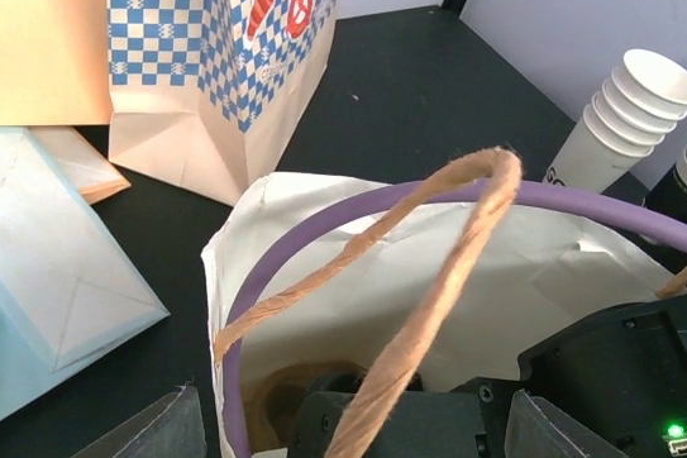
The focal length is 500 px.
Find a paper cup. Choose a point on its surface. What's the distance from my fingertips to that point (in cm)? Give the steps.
Where the fingertips would meet: at (356, 421), depth ~ 9.6 cm
Paper cup: at (623, 106), depth ~ 50.4 cm
Forward = object depth - fingertip depth = 50.4 - 9.6 = 40.8 cm
Right of the fingertips ~ 27.5 cm
Down from the fingertips ~ -18.0 cm
Distance = sqrt(forward**2 + right**2 + down**2) = sqrt(40.8**2 + 27.5**2 + (-18.0)**2) = 52.4 cm
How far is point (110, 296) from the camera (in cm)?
37.9
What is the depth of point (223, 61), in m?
0.40
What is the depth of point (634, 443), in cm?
14.9
